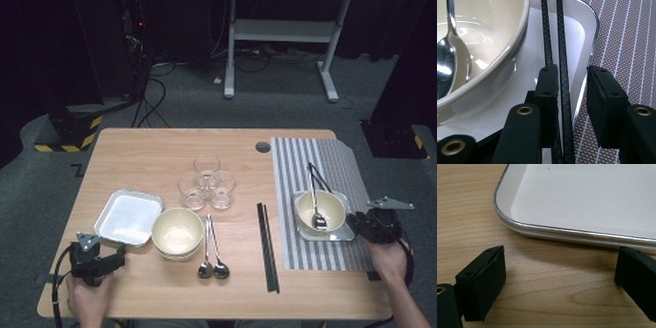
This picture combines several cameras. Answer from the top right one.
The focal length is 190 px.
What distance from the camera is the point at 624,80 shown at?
0.154 m

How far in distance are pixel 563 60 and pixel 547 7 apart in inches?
2.85

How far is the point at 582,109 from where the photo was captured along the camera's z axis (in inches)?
5.61

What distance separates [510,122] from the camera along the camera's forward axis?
0.212ft

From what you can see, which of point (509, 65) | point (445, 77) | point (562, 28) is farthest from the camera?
point (562, 28)

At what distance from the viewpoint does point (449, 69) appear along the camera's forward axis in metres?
0.123

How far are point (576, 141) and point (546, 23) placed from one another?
3.85 inches

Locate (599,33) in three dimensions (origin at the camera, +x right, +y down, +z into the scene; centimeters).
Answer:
(4.9, -4.6, 17.4)

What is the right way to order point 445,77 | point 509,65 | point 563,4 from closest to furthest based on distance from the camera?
1. point 509,65
2. point 445,77
3. point 563,4

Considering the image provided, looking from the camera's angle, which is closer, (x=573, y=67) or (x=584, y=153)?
(x=584, y=153)

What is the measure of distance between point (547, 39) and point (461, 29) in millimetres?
70

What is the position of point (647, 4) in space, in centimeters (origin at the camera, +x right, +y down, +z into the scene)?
(11.0, -8.5, 19.8)

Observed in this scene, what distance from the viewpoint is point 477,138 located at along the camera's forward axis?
0.438ft

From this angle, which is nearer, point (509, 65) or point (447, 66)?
point (509, 65)

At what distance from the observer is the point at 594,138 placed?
5.26 inches

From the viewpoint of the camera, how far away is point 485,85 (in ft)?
0.284

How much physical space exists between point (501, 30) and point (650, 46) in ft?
0.452

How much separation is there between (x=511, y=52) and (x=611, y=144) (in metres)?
0.057

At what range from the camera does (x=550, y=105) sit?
74 mm

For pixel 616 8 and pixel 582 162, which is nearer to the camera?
pixel 582 162

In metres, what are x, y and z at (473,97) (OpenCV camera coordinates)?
(-0.033, 0.007, 0.088)

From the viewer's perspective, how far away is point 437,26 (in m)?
0.152

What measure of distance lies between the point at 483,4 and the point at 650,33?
0.157m
